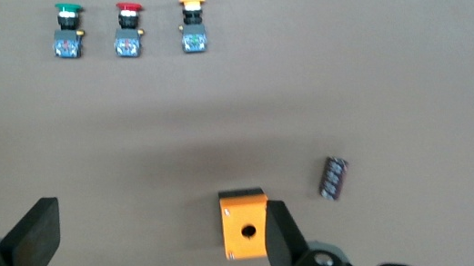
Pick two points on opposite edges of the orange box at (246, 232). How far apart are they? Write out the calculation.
Real span ≈ 9.6 cm
Edges: (242, 190), (249, 257)
Span in the image = √((249 - 242)² + (257 - 190)²) = 67 px
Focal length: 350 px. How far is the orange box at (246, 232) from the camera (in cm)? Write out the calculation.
Depth = focal length × real span / span in the image = 350 × 9.6 / 67 = 50.1 cm
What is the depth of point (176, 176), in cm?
56.6
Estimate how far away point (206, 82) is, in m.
0.553
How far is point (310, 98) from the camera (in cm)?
55.8
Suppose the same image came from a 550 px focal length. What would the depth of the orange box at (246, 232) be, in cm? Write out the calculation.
Depth = focal length × real span / span in the image = 550 × 9.6 / 67 = 78.8 cm
